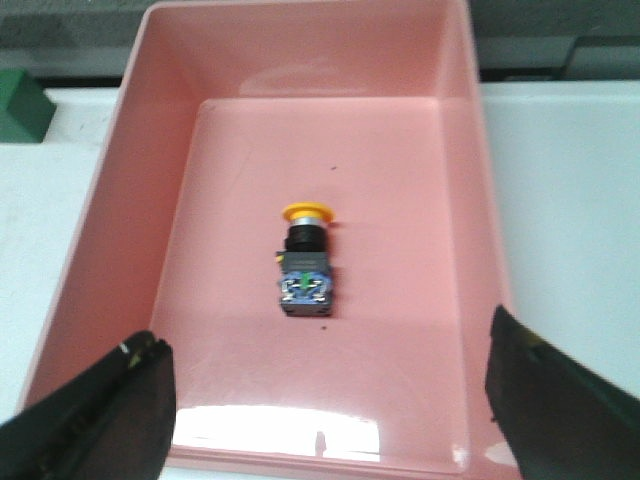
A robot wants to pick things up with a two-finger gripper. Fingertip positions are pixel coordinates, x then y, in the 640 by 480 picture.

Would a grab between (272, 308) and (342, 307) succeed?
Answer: Yes

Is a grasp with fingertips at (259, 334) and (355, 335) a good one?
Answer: No

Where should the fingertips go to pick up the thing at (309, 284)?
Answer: [[267, 267], [346, 265]]

